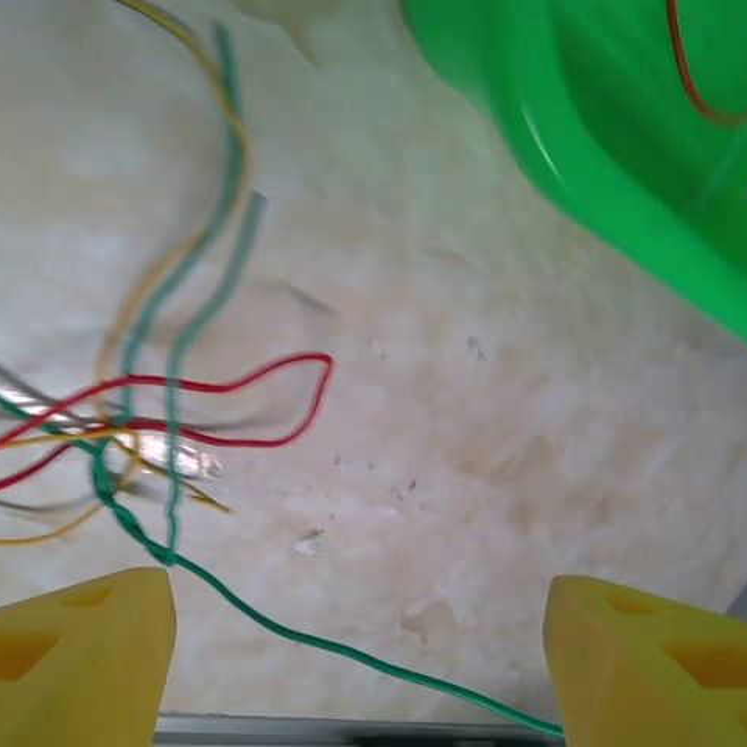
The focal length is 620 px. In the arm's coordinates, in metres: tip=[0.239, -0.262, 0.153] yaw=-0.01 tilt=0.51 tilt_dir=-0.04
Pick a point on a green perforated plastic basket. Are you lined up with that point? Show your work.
Green perforated plastic basket: pixel (744, 213)
Spot straight below the gripper: (156, 313)
Gap right in the image: about 0.265 m
Gap up in the image: about 0.015 m
Image right, in the arm's axes = (cos(yaw), sin(yaw)) = (cos(-0.01), sin(-0.01)) = (1.000, -0.010)
Image up, in the arm's axes = (-sin(yaw), cos(yaw)) = (0.010, 1.000)
Move = gap right * image right + gap up * image up = 0.265 * (1.000, -0.010) + 0.015 * (0.010, 1.000) = (0.265, 0.012) m
Goal = tip + move = (0.239, -0.262) + (0.265, 0.012) = (0.504, -0.250) m
Length of the move = sqrt(0.265^2 + 0.012^2) = 0.265 m
Lined up (within 0.02 m)? 0.265 >= 0.02, so no
